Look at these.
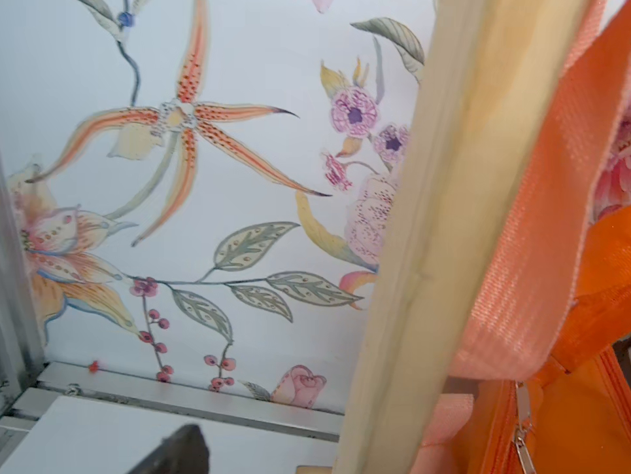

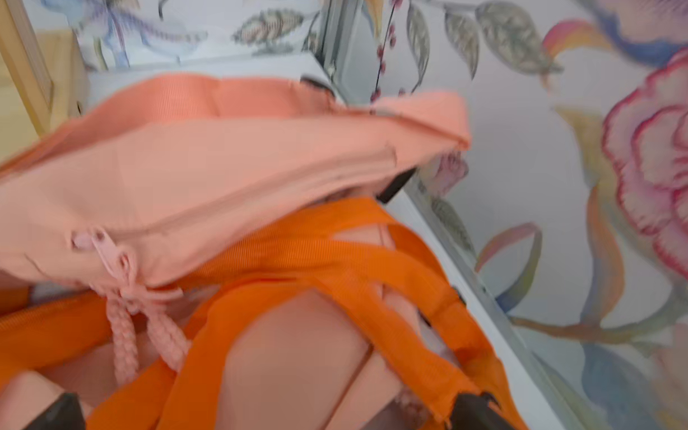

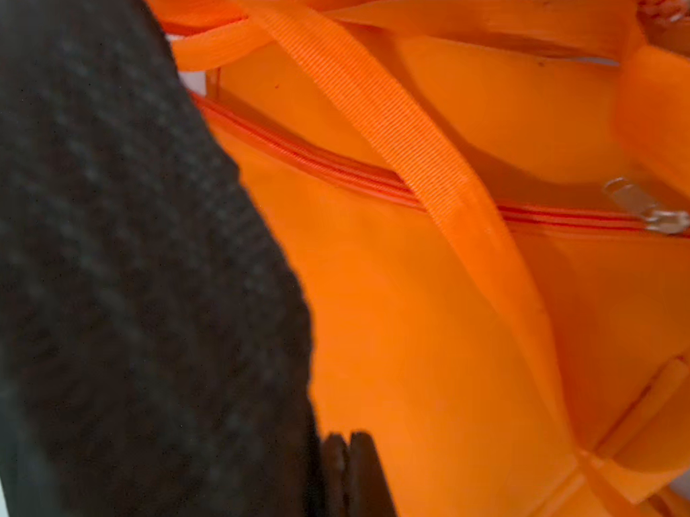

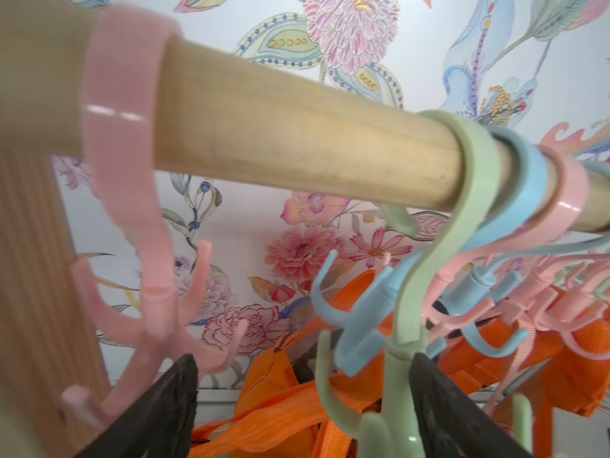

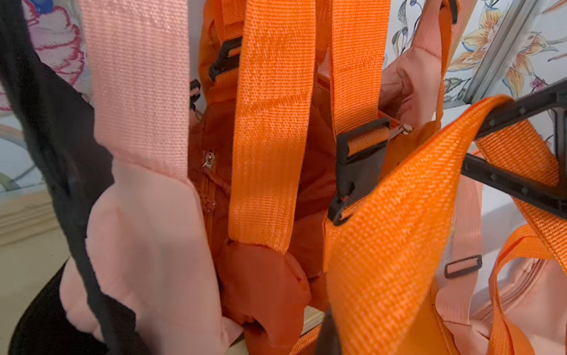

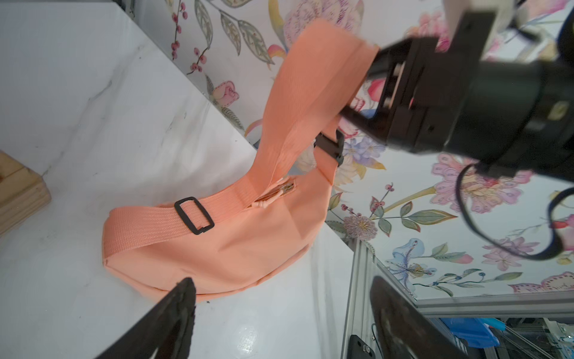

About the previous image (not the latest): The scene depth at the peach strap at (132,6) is 129 mm.
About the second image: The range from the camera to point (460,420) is 104 mm.
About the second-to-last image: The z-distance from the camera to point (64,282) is 188 mm.
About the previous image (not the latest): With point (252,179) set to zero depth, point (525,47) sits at 354 mm.
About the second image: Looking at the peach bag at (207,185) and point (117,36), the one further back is point (117,36).
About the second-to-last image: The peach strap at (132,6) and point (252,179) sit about 84 mm from each other.
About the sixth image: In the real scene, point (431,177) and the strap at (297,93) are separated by 362 mm, point to point.
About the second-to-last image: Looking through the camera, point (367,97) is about 176 mm away.
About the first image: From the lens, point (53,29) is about 358 mm away.
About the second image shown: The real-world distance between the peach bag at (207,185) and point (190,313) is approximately 80 mm.
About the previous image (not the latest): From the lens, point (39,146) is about 123 mm away.
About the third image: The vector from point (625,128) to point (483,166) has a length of 62 mm.
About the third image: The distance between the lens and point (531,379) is 152 mm.
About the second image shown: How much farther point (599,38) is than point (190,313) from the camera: 43 mm.
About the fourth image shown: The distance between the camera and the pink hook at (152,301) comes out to 84 mm.
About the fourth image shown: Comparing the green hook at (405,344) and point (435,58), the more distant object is point (435,58).
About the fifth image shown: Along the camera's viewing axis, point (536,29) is 497 mm out.
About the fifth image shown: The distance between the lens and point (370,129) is 182 mm.
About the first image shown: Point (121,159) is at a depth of 405 mm.
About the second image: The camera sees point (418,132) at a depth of 279 mm.
